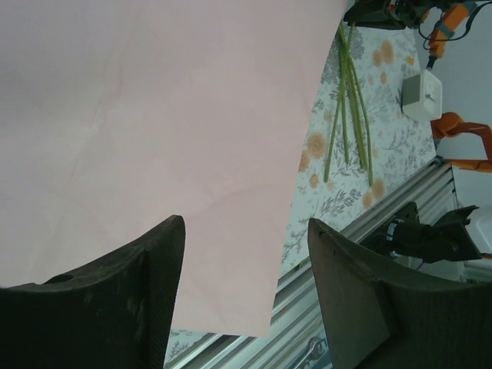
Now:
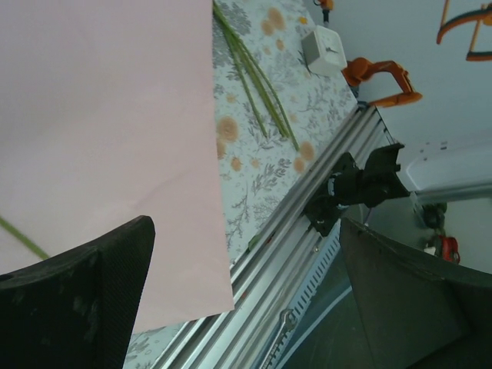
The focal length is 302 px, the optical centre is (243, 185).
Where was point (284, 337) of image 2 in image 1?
[307, 364]
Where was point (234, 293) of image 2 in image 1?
[276, 304]
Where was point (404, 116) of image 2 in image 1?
[479, 184]
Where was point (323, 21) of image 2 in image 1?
[426, 66]
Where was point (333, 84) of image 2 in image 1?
[419, 130]
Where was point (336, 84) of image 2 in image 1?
[422, 131]
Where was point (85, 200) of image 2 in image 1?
[181, 172]
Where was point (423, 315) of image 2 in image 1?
on the gripper
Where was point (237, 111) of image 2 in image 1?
[329, 131]
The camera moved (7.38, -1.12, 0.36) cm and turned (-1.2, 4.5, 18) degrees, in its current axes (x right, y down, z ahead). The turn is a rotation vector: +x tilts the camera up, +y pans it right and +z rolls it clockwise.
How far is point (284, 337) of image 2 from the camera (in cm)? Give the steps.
Match in image 1: (307, 364)
Lens distortion: small
Corrected for the turn = (307, 364) rotated by (1.2, -4.5, -18) degrees = (332, 328)
Shift in x = 332 - 284 = 48 px
Pixels from centre = 332 - 243 = 89 px
Depth = (focal length * move right - pixels from centre * move ahead) / shift = (302 * 7.38 - 89 * 0.36) / 48 = (2228.76 - 32.04) / 48 = 2196.72 / 48 = 45.8 cm
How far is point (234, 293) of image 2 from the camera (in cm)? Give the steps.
Match in image 1: (276, 304)
Lens distortion: small
Corrected for the turn = (276, 304) rotated by (1.2, -4.5, -18) degrees = (286, 284)
Shift in x = 286 - 234 = 52 px
Pixels from centre = 286 - 243 = 43 px
Depth = (focal length * move right - pixels from centre * move ahead) / shift = (302 * 7.38 - 43 * 0.36) / 52 = (2228.76 - 15.48) / 52 = 2213.28 / 52 = 42.6 cm
